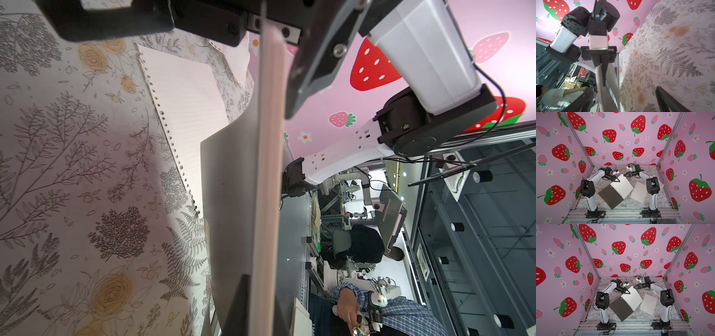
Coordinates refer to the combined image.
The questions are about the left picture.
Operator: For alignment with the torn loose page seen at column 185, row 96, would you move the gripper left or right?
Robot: Should be left.
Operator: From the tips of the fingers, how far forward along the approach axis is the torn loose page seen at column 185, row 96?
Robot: 28.5 centimetres from the fingertips.
